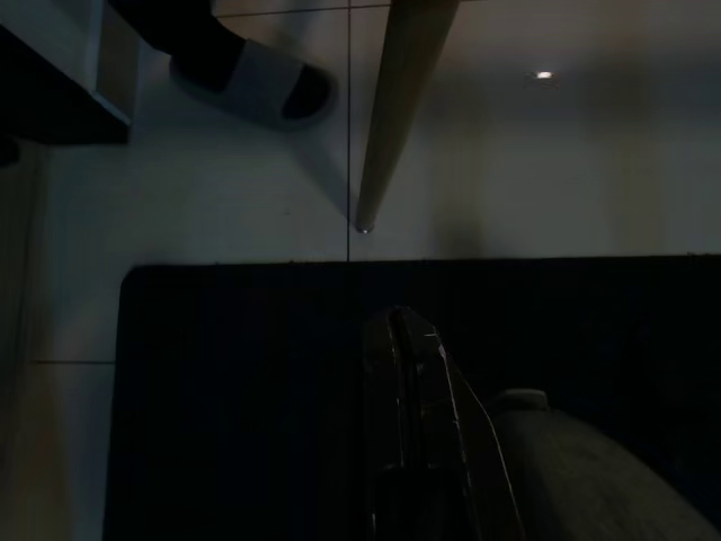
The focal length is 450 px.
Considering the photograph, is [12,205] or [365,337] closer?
[365,337]

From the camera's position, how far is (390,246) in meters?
0.613

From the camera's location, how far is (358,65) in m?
0.655

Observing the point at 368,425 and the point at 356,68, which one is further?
the point at 356,68

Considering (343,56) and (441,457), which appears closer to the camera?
(441,457)

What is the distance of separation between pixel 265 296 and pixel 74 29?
439mm

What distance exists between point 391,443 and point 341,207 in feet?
1.896

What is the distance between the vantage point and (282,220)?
63.8cm

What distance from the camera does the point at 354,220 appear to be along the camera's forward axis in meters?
0.629

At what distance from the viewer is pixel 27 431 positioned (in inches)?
24.76

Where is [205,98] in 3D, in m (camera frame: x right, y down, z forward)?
(-0.233, -0.262, 0.666)

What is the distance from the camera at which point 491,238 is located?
60.5 centimetres

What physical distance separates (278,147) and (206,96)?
0.136m

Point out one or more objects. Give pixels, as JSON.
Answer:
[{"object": "black mat", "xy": [247, 383]}]

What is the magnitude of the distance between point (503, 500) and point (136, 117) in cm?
76.5

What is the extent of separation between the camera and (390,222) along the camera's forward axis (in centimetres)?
61.8

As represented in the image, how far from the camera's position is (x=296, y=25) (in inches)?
26.43

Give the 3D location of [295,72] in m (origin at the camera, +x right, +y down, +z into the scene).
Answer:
(-0.092, -0.282, 0.626)
